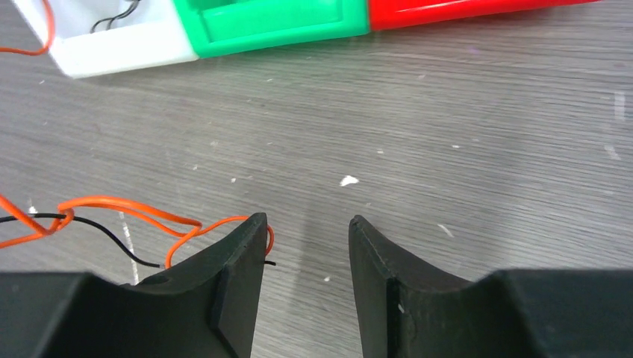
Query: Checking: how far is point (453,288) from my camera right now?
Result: around 6.8 cm
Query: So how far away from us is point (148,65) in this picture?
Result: around 23.8 cm
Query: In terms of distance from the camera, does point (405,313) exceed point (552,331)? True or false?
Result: true
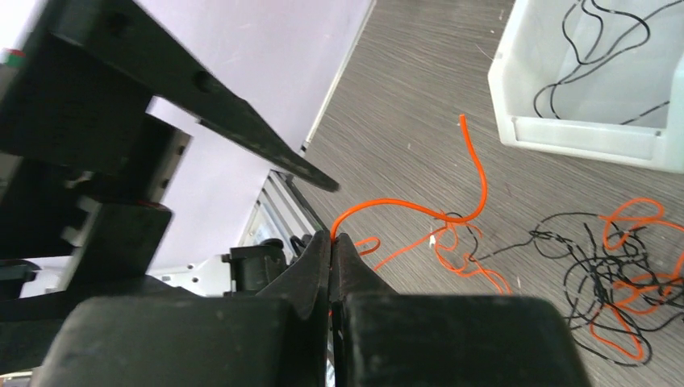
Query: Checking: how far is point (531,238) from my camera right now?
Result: around 29.5 cm
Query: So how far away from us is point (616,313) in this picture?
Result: around 24.0 cm
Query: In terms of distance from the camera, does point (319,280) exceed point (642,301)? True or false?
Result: false
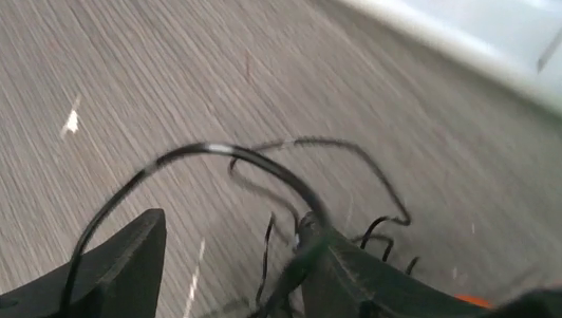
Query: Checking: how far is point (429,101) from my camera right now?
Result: around 18.1 cm
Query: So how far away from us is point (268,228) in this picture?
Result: around 18.0 cm
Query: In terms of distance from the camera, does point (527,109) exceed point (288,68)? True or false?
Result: false
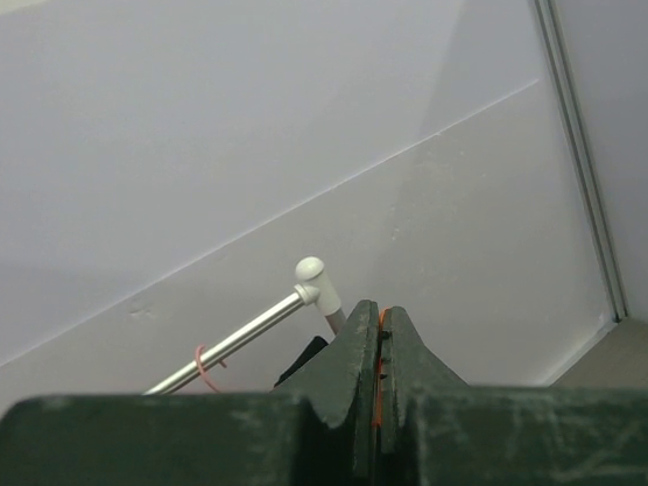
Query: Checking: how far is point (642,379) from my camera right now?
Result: around 89.9 cm
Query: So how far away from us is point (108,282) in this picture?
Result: around 66.2 cm
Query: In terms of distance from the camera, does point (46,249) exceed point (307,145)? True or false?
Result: false
